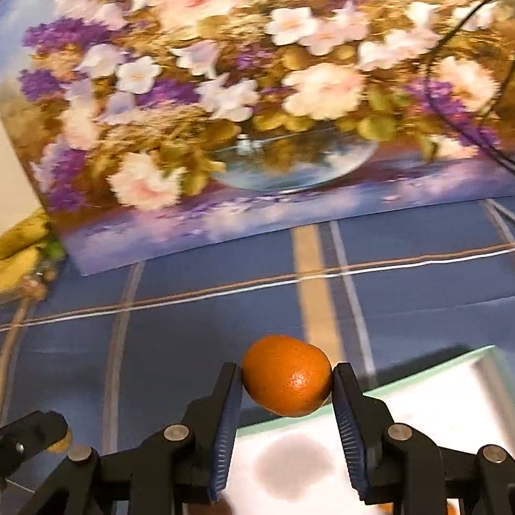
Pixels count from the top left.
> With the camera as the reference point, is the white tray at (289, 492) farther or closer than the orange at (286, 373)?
farther
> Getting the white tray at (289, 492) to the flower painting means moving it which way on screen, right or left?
left
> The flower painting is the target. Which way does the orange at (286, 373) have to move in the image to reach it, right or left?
left
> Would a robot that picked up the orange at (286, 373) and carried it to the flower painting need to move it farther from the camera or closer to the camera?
farther
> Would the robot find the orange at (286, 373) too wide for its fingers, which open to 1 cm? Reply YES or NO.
YES
